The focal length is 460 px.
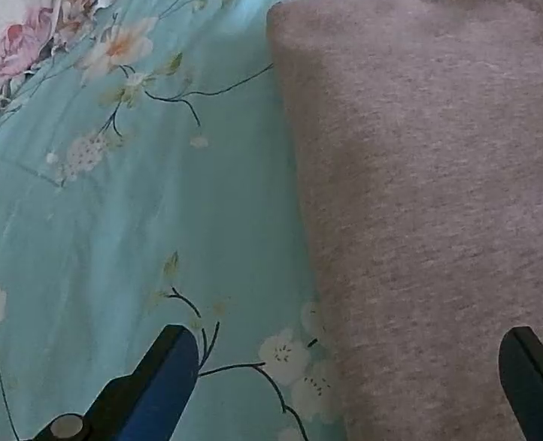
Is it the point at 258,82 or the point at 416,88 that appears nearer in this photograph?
the point at 416,88

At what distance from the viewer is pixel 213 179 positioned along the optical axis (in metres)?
0.275

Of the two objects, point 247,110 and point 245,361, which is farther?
point 247,110

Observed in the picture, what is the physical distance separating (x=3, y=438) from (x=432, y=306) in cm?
22.8

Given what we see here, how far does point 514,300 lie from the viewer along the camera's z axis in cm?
15.0

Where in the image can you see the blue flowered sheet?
(72, 229)

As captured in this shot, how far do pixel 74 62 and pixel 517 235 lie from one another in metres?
0.435

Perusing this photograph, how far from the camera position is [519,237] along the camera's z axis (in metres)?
0.160

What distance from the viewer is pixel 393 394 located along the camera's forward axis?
0.479 feet

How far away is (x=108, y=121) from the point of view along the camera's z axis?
344mm

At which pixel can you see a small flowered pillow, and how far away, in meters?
[4,26], 0.410 meters

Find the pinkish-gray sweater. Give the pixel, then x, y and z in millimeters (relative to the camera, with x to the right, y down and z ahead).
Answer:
(508, 214), at (94, -2, 166)

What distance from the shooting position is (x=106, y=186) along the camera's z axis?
299 millimetres

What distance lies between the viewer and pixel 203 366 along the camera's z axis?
0.205 metres

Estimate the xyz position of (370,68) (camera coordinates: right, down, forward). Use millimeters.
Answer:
(50, -80, 229)

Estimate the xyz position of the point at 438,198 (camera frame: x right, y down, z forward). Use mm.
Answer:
(67, -9, 177)

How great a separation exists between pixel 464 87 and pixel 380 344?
0.459ft

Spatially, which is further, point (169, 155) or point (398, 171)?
point (169, 155)

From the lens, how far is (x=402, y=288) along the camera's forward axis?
0.163 metres
